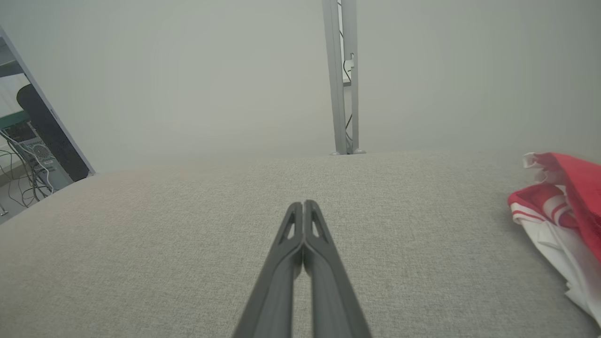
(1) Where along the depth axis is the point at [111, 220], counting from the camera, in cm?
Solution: 33.3 centimetres
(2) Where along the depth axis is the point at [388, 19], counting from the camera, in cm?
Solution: 50.7 centimetres
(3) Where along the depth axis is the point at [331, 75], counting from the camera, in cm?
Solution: 58.4 centimetres
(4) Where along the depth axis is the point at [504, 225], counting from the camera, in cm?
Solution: 21.1 centimetres
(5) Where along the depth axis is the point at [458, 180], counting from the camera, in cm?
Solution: 28.4 centimetres
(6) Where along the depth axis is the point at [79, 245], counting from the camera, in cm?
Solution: 29.3 centimetres
